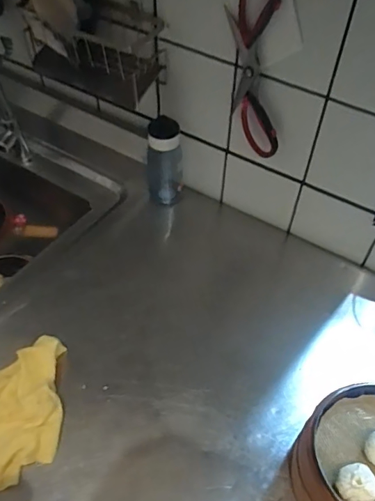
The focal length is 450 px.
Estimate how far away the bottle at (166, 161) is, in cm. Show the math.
Opposite edges: (164, 115), (164, 205)
Physical size ≈ 17.3 cm
Size in pixels = 205 − 115 = 90 px
Distance from the camera = focal length × physical size / size in pixels = 450 × 17.3 / 90 = 86.5 cm
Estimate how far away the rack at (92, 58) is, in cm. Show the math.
Opposite edges: (19, 7), (165, 64)
Physical size ≈ 26.7 cm
Size in pixels = √((165 − 19)² + (64 − 7)²) = 157 px
Distance from the camera = focal length × physical size / size in pixels = 450 × 26.7 / 157 = 76.5 cm
